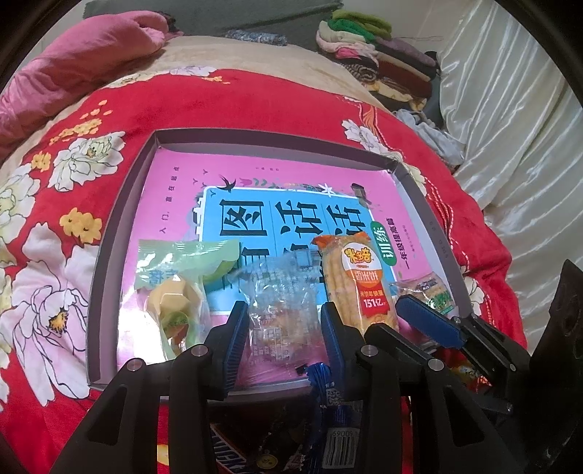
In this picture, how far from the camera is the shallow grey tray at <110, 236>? Roughly 0.117 m from the viewpoint.
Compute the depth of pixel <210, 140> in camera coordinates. Somewhere near 0.204 m.
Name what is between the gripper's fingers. A clear, crinkled plastic packet
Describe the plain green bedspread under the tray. The bedspread under the tray isn't plain green; it's red with a floral pattern.
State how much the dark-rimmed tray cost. Can't tell from the photo
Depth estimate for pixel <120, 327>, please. Around 0.110 m.
